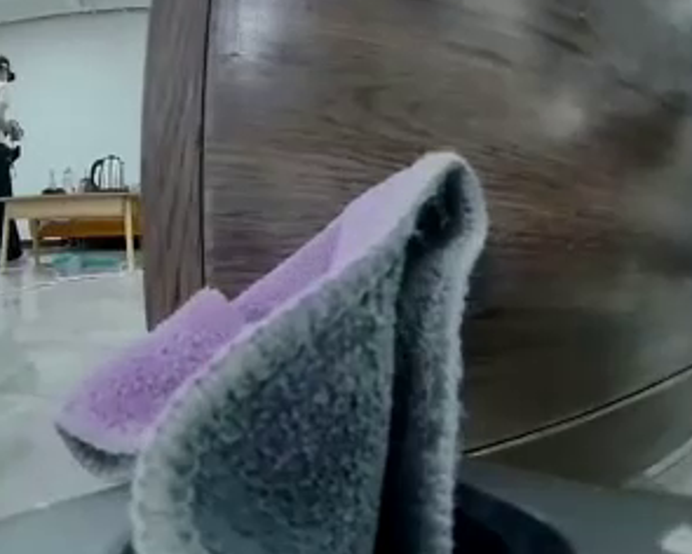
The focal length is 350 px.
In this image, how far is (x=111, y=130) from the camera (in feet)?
10.48

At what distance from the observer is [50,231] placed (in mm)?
2184

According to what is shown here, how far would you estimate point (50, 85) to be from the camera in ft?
9.34

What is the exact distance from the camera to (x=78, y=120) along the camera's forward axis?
305.0 cm

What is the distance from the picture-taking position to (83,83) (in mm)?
2983

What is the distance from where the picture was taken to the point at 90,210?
1.70 meters

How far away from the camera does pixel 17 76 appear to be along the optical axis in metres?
2.66
